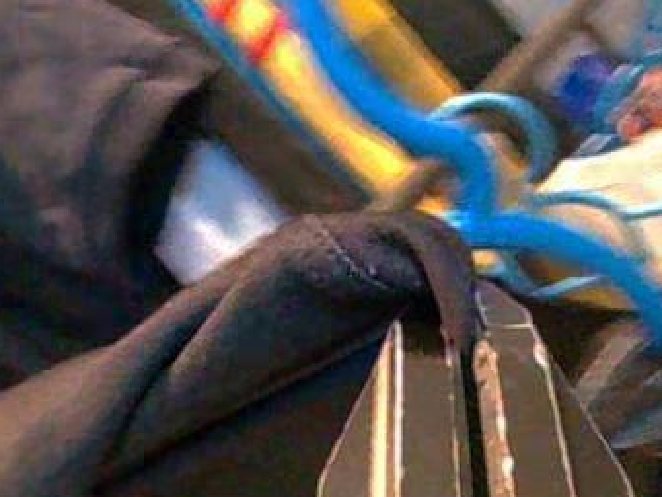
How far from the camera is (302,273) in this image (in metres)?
0.102

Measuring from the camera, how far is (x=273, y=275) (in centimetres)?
10.5

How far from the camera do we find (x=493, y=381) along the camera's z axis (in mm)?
79

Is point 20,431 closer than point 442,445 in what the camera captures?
No

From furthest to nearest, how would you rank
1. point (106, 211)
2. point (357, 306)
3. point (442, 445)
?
1. point (106, 211)
2. point (357, 306)
3. point (442, 445)

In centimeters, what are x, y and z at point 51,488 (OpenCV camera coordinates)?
(-3.8, 3.3, 11.5)

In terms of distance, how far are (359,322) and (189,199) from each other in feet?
1.013

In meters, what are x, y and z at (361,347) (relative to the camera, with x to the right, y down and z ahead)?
(0.004, 0.013, 0.109)

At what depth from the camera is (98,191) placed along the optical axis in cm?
35.2

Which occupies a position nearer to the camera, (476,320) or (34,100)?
(476,320)

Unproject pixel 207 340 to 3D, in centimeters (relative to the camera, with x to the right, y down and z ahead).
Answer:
(-1.7, 1.2, 11.0)

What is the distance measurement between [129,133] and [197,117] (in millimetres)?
29

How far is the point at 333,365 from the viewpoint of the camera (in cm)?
11.2

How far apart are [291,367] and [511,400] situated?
0.134ft

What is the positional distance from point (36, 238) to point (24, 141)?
0.047m

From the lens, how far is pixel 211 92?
35.4 cm

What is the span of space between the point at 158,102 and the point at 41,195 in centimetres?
7.4

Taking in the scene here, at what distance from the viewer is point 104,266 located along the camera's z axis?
0.363 m

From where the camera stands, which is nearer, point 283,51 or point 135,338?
point 135,338

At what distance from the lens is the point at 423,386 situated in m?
0.078

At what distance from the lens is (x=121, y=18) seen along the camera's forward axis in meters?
0.355

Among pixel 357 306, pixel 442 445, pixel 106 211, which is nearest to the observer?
pixel 442 445
